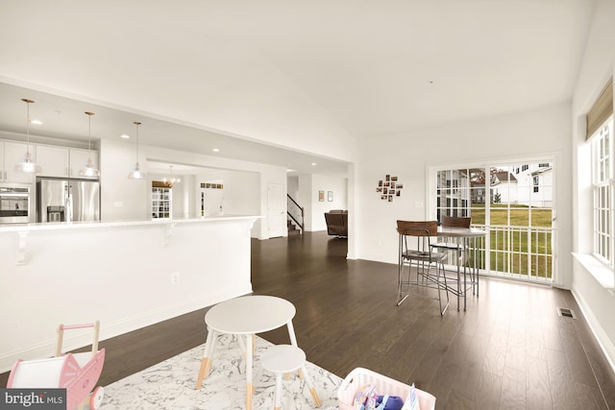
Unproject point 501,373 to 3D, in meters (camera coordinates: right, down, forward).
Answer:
(1.39, 1.20, 1.91)

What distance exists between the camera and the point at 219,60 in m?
3.22

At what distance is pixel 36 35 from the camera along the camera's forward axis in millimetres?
2049

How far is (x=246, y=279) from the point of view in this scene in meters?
3.71

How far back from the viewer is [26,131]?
4414mm

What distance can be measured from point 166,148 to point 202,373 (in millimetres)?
5249

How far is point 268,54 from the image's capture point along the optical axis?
365cm

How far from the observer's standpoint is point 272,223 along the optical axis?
9.06 m

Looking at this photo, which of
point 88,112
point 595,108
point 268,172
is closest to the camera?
point 595,108

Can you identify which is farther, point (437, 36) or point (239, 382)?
point (437, 36)

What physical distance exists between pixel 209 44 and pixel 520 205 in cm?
498

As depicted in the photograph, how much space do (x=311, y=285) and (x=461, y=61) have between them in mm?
3476

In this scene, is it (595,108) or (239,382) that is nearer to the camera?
(239,382)

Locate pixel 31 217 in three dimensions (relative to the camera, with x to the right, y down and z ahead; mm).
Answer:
(-4486, 203, 4332)

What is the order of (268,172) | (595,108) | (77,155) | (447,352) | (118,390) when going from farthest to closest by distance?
1. (268,172)
2. (77,155)
3. (595,108)
4. (447,352)
5. (118,390)

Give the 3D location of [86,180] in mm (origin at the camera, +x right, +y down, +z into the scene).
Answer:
(-4030, -457, 4875)

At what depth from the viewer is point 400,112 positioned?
179 inches

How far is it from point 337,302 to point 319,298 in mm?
267

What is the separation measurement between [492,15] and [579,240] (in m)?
2.75

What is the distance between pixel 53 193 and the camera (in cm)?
449

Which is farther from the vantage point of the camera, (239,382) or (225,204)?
(225,204)

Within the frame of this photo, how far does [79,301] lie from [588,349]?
170 inches

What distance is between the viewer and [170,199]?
9727mm
